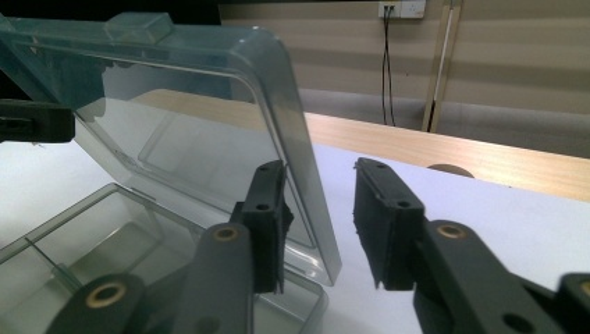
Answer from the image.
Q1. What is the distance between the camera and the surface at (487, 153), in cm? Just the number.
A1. 33.4

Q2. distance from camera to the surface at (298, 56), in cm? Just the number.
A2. 149.3

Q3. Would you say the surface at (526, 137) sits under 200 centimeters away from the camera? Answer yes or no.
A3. yes

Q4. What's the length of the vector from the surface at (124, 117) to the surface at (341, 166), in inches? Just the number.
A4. 7.5

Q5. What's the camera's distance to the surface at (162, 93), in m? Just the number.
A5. 0.160

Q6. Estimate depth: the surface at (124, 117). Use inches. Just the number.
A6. 7.9

